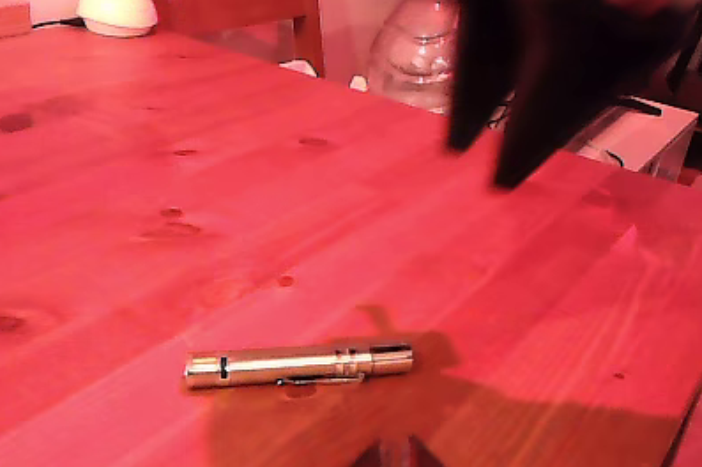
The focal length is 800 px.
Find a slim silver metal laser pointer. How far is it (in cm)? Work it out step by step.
Pixel: (297, 368)
Endpoints: (184, 372), (415, 358)
Span in the image = √((415 - 184)² + (372 - 358)²) = 231 px
Physical span ≈ 11.2 cm
Distance from the camera = focal length · physical span / span in the image = 800 · 11.2 / 231 = 38.8 cm
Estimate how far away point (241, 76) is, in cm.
81.9
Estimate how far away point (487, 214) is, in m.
0.59
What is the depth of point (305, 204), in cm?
57.1
